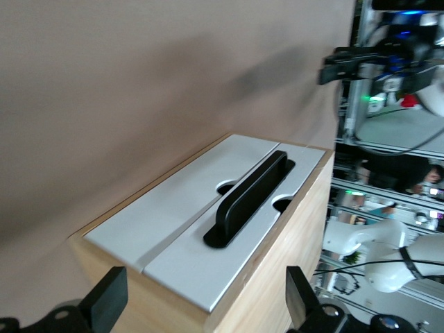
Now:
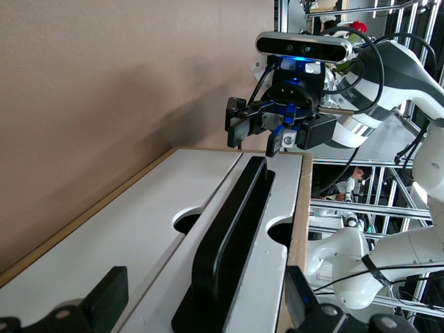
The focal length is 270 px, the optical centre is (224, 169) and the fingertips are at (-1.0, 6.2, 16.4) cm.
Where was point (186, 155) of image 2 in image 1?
[237, 140]
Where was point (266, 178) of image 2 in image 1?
[286, 166]
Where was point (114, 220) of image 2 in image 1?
[181, 180]
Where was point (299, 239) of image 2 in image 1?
[290, 210]
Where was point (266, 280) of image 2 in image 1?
[259, 228]
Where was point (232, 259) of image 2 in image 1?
[243, 213]
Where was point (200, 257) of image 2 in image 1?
[221, 207]
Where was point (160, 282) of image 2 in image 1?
[201, 219]
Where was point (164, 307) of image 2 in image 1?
[201, 230]
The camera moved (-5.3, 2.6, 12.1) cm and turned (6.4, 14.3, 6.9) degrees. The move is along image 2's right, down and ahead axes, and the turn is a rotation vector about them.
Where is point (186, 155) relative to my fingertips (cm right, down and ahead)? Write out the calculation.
Match in image 1: (237, 140)
Lens distortion: small
With the camera's turn undone = (237, 140) rotated by (-6.4, -14.3, -6.9) degrees = (167, 173)
Parallax in x = 167 - 186 = -19 px
Pixels from centre = 167 - 224 = -57 px
Depth = (focal length × move right - pixels from centre × move ahead) / parallax = (270 × (-5.3) - (-57) × 12.1) / (-19) = (-1431 - (-689.7)) / (-19) = -741.3 / (-19) = 39.0 cm
Right of the camera = (x - centre x) × depth / focal length = (186 - 224) × 39.0 / 270 = -5.5 cm
Down from the camera = (y - centre y) × depth / focal length = (155 - 169) × 39.0 / 270 = -2.0 cm
From the fingertips = (right, down, depth) - fingertips = (-5.5, -2.0, 39.0) - (-1.0, 6.2, 16.4) = (-4.5, -8.2, 22.6) cm
Between the fingers? no
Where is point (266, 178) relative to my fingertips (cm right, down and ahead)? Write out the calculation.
Match in image 1: (286, 166)
Lens distortion: small
With the camera's turn undone = (286, 166) rotated by (-6.4, -14.3, -6.9) degrees = (219, 193)
Parallax in x = 219 - 266 = -47 px
Pixels from centre = 219 - 224 = -5 px
Depth = (focal length × move right - pixels from centre × move ahead) / parallax = (270 × (-5.3) - (-5) × 12.1) / (-47) = (-1431 - (-60.5)) / (-47) = -1370.5 / (-47) = 29.2 cm
Right of the camera = (x - centre x) × depth / focal length = (266 - 224) × 29.2 / 270 = 4.5 cm
Down from the camera = (y - centre y) × depth / focal length = (178 - 169) × 29.2 / 270 = 1.0 cm
From the fingertips = (right, down, depth) - fingertips = (4.5, 1.0, 29.2) - (-1.0, 6.2, 16.4) = (5.5, -5.2, 12.8) cm
Between the fingers? no
